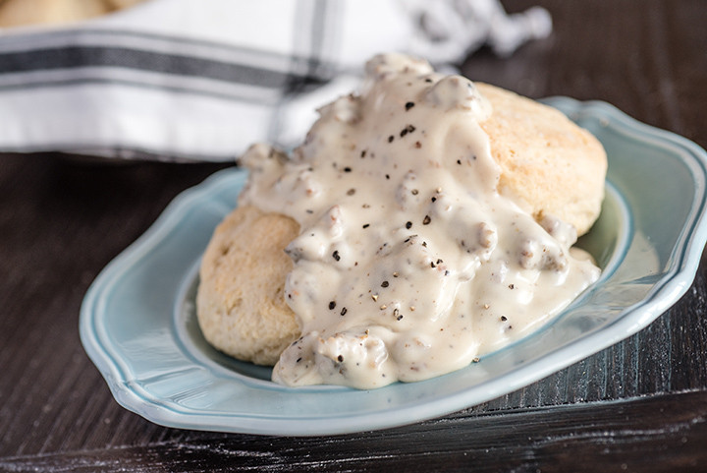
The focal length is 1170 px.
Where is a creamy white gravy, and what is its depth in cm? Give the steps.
Pixel: (406, 234)
Edges: (367, 66), (456, 367)
Size in the image = √((456 - 367)² + (367 - 66)²) = 314 px
Real size ≈ 10.5 cm
Depth = focal length · real size / size in the image = 1170 · 10.5 / 314 = 39.1 cm
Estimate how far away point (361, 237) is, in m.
0.40
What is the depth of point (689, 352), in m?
0.38
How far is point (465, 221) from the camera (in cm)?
38.7
